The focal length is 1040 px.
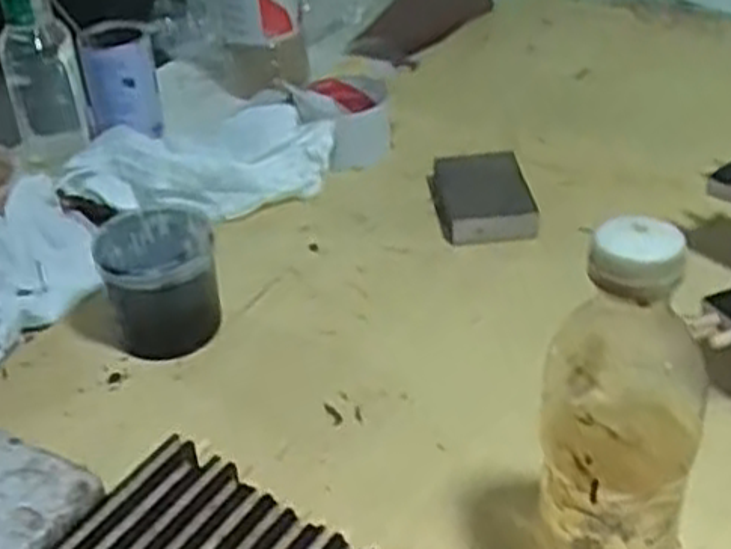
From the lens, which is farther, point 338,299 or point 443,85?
point 443,85

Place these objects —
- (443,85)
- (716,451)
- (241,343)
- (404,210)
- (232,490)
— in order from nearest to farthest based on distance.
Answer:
(232,490)
(716,451)
(241,343)
(404,210)
(443,85)

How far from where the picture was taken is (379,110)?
0.943 m

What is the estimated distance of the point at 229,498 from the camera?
545 millimetres

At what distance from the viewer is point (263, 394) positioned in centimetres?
68.6

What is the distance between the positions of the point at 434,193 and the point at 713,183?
22.4 centimetres

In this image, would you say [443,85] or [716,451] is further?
[443,85]

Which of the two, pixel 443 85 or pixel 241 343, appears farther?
pixel 443 85

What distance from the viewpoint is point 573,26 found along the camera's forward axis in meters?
1.197

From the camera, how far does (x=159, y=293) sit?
68.1 centimetres

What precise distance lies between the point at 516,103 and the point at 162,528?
651 millimetres

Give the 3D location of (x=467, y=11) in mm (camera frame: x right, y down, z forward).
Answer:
(119, -307, 1213)

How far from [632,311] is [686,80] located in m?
0.628

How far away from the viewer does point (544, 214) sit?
84.8 cm

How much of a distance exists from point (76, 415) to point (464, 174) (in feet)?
1.283

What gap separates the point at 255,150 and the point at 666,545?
0.485 meters

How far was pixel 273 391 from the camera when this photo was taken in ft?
2.241

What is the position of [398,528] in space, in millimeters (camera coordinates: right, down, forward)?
(19, 148, 604)

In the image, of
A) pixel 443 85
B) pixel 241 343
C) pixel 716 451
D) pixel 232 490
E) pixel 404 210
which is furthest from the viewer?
pixel 443 85

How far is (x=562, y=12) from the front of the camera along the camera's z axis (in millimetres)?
1233

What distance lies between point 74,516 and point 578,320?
0.274 metres

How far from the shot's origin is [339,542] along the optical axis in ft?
1.699

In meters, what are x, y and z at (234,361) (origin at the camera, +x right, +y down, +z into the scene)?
(-0.090, 0.060, 0.711)
